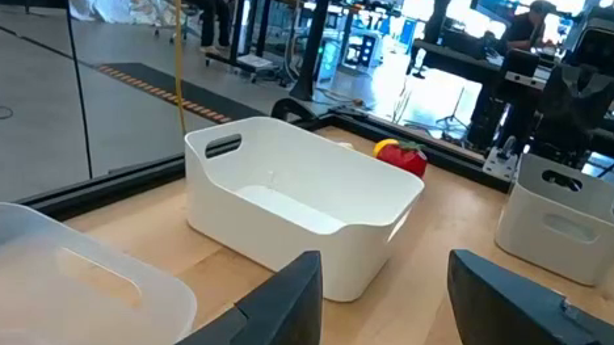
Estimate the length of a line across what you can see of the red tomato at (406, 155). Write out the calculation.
Physical span ≈ 6.3 cm
Edges: (384, 146), (427, 165)
Span in pixels = √((427 - 384)² + (165 - 146)²) = 47 px
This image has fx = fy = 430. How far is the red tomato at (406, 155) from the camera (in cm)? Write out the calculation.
Distance = focal length · physical span / span in pixels = 430 · 6.3 / 47 = 57.6 cm
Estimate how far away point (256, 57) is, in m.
4.44
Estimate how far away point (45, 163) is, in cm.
196.3
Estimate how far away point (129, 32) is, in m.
4.63
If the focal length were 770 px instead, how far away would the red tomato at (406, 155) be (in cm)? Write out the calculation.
Distance = focal length · physical span / span in pixels = 770 · 6.3 / 47 = 103.2 cm
